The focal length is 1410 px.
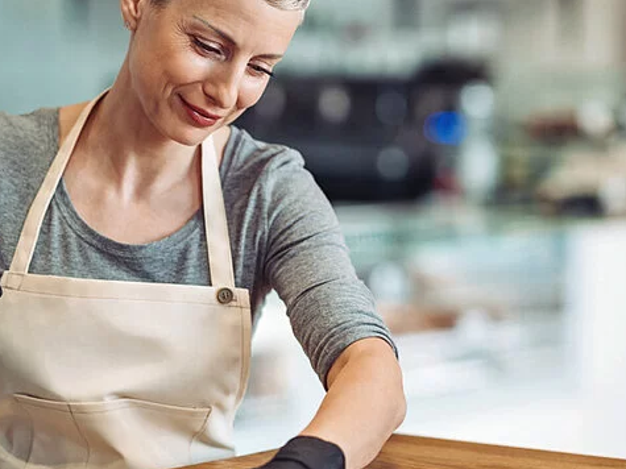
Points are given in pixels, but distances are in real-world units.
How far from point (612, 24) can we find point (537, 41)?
326mm

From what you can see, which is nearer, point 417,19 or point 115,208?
point 115,208

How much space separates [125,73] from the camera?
1.71m

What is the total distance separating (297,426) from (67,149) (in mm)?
1489

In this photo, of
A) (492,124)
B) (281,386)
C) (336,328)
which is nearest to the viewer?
(336,328)

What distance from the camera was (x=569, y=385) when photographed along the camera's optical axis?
3865mm

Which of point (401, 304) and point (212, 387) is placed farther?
point (401, 304)

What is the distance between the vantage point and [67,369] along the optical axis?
1.67m

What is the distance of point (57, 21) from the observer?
15.8ft

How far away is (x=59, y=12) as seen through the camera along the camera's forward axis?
4827 mm

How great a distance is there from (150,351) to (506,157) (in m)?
3.09

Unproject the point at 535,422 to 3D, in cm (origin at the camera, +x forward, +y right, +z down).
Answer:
(373, 59, 50)

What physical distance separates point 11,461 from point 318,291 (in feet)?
1.44

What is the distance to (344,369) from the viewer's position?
1501 millimetres

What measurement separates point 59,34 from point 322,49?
110 cm

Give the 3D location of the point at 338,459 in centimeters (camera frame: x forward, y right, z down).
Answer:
(135, 2, 22)

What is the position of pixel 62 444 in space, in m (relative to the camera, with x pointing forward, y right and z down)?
(1.70, -0.30, 0.25)

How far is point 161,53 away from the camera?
5.12ft

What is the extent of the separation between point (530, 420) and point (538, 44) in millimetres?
2513

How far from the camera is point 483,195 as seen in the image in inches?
180

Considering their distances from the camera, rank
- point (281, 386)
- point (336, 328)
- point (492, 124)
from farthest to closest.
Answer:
1. point (492, 124)
2. point (281, 386)
3. point (336, 328)

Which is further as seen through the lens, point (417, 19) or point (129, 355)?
point (417, 19)

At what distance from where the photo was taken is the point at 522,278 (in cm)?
377
